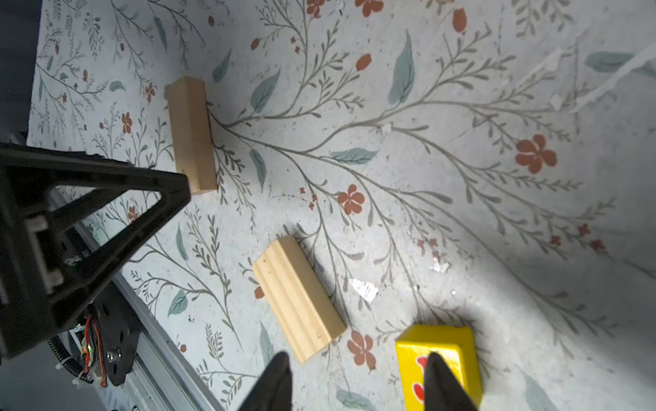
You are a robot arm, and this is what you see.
Guess how far the surface at column 452, row 80 is from the lens. In cm, please. Leave out the unit. -> 13.8
Guess how far the surface at column 526, row 381 is from the lens. In cm, please. Leave out the unit. -> 13.1
Please verify whether the lens is less than 20 cm from the surface at column 613, row 233. Reply YES or NO. -> YES
How much further from the lens than the surface at column 539, row 190 is the surface at column 340, row 164? In cm, please. Leave out the unit. -> 5.6
Estimate, in the real 3D scene, the distance from the surface at column 340, row 164 to the surface at column 233, row 323. In cm, please. Leave out the unit. -> 13.7
Can you tell if the surface at column 274, row 142 is closer to the camera than the surface at column 233, row 323? Reply YES or NO. -> YES
From the surface at column 274, row 142, how far is the surface at column 526, row 381? In cm, please. Leave out the unit. -> 17.1
Work out how far the surface at column 452, row 80 is from the surface at column 613, row 233. In cm, please. Leave out the unit. -> 8.2
